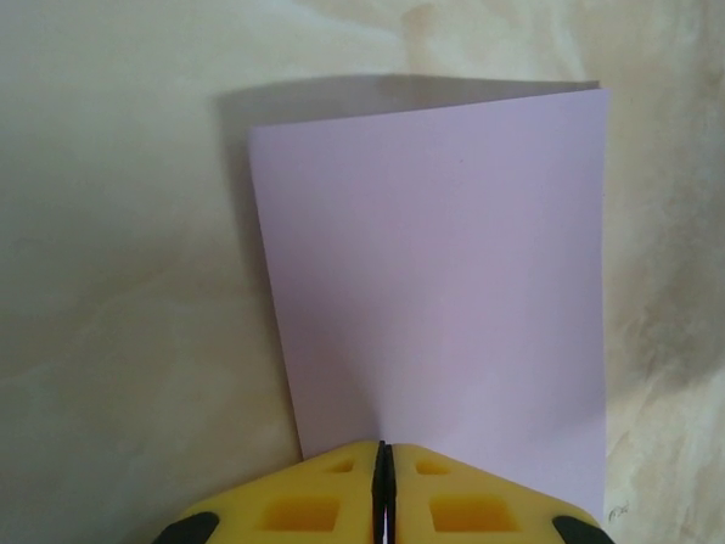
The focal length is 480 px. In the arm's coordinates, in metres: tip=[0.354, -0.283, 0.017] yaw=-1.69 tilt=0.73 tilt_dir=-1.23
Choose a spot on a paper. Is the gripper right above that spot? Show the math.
Paper: pixel (431, 237)
Going straight down, the gripper lands at: (378, 461)
Offset right in the picture: about 0.012 m
Offset up in the picture: about 0.044 m
Picture right, in the arm's axes = (cos(yaw), sin(yaw)) = (cos(-1.69), sin(-1.69)) = (-0.119, -0.993)
Picture up, in the arm's axes = (-sin(yaw), cos(yaw)) = (0.993, -0.119)
Move = offset right * picture right + offset up * picture up = 0.012 * (-0.119, -0.993) + 0.044 * (0.993, -0.119) = (0.042, -0.017) m
Goal = tip + move = (0.354, -0.283) + (0.042, -0.017) = (0.396, -0.300) m
Distance to move = sqrt(0.042^2 + (-0.017)^2) = 0.045 m
Lined up (within 0.02 m)? 0.045 >= 0.02, so no
